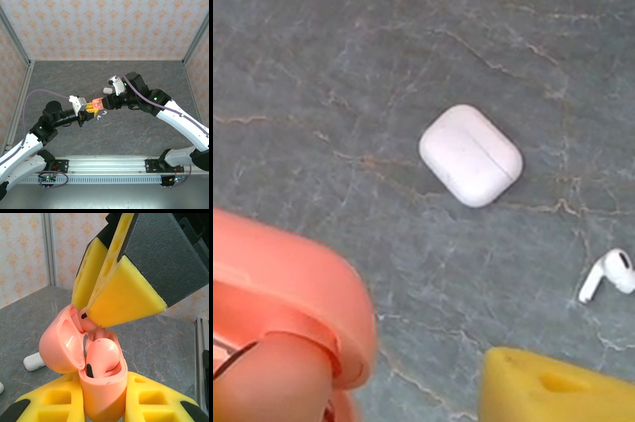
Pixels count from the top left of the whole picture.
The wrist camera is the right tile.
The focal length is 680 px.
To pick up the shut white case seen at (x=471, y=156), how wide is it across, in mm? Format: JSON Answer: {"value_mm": 58}
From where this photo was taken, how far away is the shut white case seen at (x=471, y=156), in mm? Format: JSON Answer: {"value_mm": 391}
